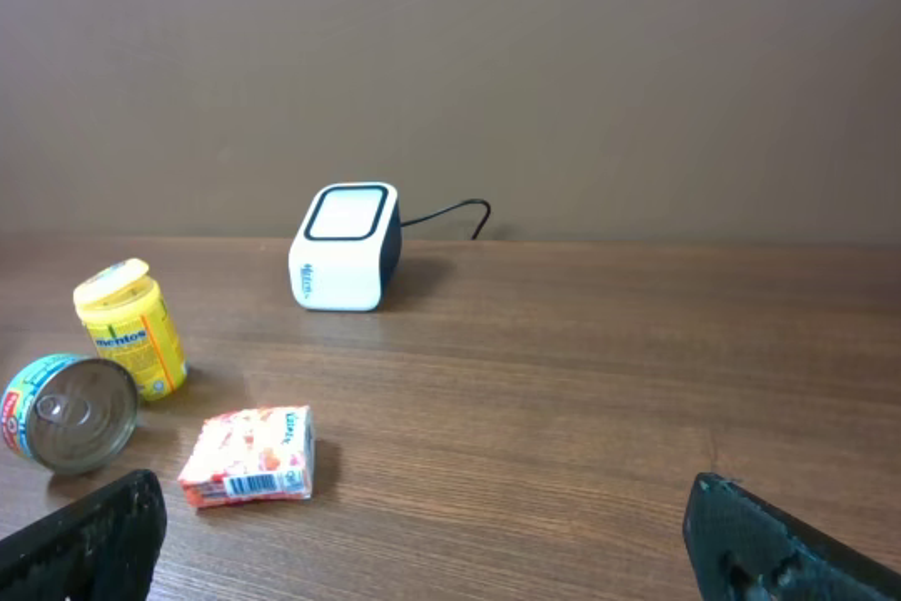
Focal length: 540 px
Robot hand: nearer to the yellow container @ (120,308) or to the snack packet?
My pick is the snack packet.
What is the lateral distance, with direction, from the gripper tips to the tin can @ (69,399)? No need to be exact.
Estimate: 0.22 m left.
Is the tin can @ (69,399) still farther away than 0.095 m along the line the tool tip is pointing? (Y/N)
Y
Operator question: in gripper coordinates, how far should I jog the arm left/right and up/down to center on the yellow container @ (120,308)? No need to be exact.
Move 0.22 m left and 0.09 m down.
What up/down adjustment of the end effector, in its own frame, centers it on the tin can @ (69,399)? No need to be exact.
The gripper should go 0.13 m down.
